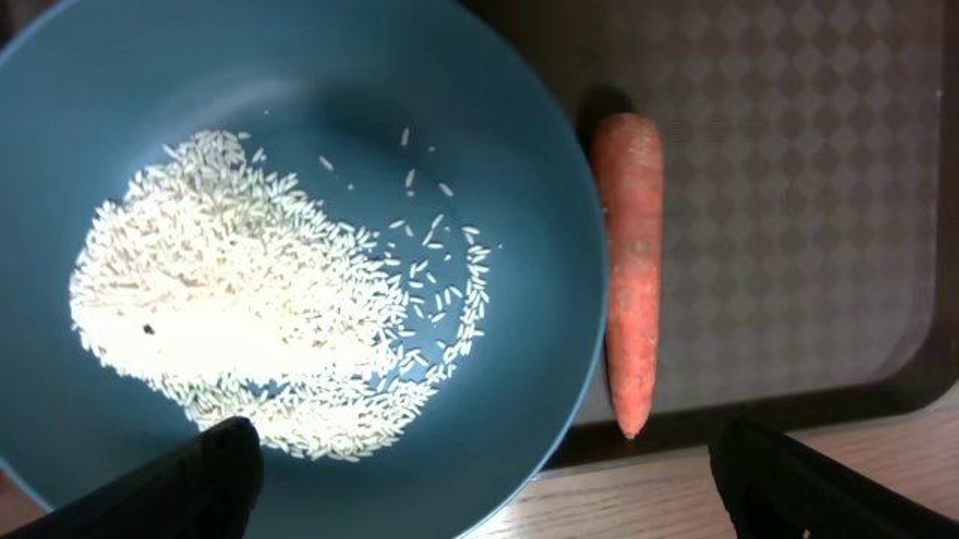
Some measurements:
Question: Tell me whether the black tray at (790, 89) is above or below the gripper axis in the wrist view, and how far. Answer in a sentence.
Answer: To line the gripper up with the black tray at (790, 89) in its own frame, it must move 51 mm up.

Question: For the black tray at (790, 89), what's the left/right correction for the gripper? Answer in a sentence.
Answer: Seen from the wrist camera, the black tray at (790, 89) is offset from the fingertips by 136 mm right.

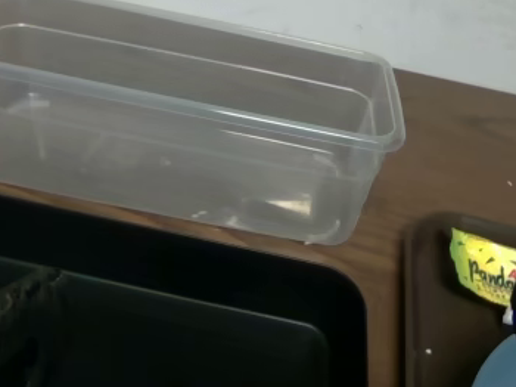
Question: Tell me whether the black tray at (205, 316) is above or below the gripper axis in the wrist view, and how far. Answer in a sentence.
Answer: To line the gripper up with the black tray at (205, 316) in its own frame, it must move 140 mm down.

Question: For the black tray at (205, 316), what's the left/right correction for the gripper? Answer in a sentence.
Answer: Seen from the wrist camera, the black tray at (205, 316) is offset from the fingertips by 48 mm left.

